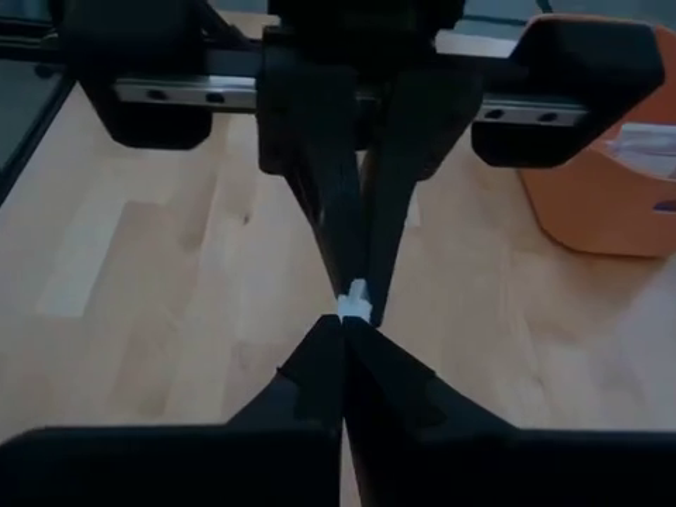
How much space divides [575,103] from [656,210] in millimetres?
316

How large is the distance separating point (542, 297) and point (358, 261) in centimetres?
36.4

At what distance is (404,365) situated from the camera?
0.078m

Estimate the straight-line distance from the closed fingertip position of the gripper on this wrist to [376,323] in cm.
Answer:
2.5

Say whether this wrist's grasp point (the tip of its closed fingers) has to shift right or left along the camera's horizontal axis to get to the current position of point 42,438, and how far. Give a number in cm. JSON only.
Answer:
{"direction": "left", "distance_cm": 2.3}

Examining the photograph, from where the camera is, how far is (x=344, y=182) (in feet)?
0.451

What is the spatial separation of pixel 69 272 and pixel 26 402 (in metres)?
0.117

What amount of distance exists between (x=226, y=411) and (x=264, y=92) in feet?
0.869

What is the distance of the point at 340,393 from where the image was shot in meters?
0.068

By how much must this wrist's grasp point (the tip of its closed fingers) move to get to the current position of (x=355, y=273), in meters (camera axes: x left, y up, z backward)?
(-0.004, 0.013, -0.024)

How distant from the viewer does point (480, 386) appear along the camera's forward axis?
1.249 feet

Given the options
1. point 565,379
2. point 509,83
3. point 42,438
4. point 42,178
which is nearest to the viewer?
point 42,438

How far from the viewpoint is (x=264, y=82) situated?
0.137m

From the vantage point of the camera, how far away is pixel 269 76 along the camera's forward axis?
0.135 meters

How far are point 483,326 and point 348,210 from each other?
0.316 meters

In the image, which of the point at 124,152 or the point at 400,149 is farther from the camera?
the point at 124,152

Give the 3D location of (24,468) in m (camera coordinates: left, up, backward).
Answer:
(0.025, -0.017, -0.034)

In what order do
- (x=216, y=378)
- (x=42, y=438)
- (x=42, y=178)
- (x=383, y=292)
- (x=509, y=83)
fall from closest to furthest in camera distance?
(x=42, y=438) → (x=383, y=292) → (x=509, y=83) → (x=216, y=378) → (x=42, y=178)

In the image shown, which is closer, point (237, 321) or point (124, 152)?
point (237, 321)

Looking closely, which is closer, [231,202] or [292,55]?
[292,55]

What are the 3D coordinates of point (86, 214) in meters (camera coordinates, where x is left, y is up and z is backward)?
(0.246, 0.038, -0.427)

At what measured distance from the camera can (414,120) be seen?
141 mm

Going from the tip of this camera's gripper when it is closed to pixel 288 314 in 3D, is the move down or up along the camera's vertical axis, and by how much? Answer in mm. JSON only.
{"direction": "down", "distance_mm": 34}

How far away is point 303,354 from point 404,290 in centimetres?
35.2

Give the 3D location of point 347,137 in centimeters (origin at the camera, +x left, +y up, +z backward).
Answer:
(-0.2, 3.5, -13.9)

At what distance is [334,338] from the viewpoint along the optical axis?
0.089m

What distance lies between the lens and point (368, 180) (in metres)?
0.144
